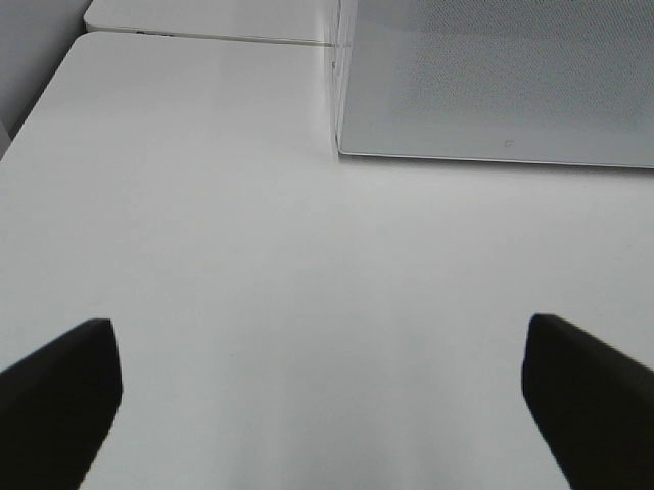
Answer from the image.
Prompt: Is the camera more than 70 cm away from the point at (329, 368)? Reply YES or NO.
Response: NO

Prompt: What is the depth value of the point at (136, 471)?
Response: 31.7 cm

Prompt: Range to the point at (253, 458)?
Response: 32.4 cm

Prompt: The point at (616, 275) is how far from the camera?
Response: 43.2 cm

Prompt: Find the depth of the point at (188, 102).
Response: 57.9 cm

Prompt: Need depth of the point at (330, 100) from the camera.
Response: 58.9 cm

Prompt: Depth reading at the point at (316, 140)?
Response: 54.1 cm

